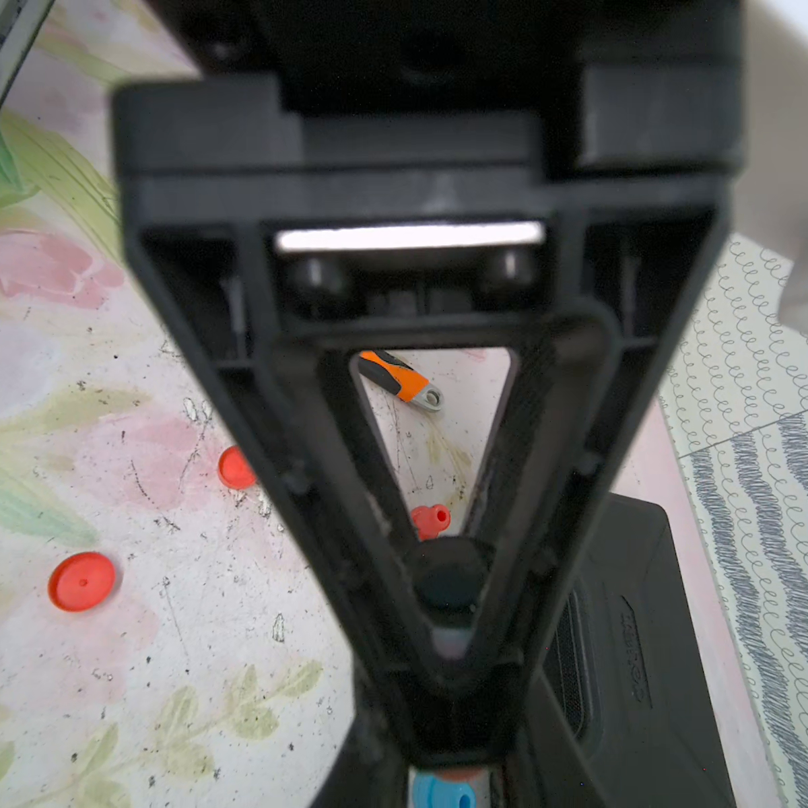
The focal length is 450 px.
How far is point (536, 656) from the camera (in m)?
0.066
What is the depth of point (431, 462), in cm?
38.1
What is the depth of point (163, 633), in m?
0.242
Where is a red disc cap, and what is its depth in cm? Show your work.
Pixel: (84, 576)
Opposite edges: (70, 558), (94, 606)
Apparent span = sqrt((94 - 70)^2 + (606 - 558)^2) = 54 px
Physical span ≈ 2.6 cm
Depth = focal length * physical span / apparent span = 450 * 2.6 / 54 = 21.7 cm
